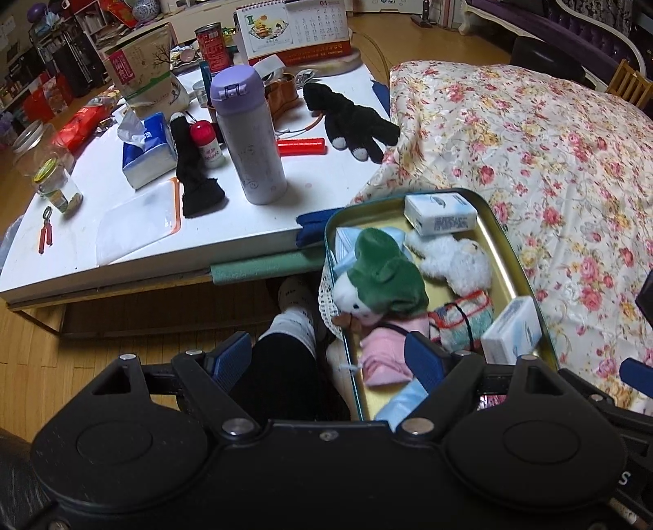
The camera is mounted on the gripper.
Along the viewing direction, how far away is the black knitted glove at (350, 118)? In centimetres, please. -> It's 46.5 cm away.
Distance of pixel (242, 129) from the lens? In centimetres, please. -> Somewhere near 30.4 cm.
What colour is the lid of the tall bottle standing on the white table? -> The lid of the tall bottle is purple.
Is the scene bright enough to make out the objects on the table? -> Yes, it is well lit.
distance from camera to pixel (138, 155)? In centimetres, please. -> Somewhere near 41.8 cm.
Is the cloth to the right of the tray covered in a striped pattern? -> No, the cloth to the right of the tray has a floral pattern, not stripes.
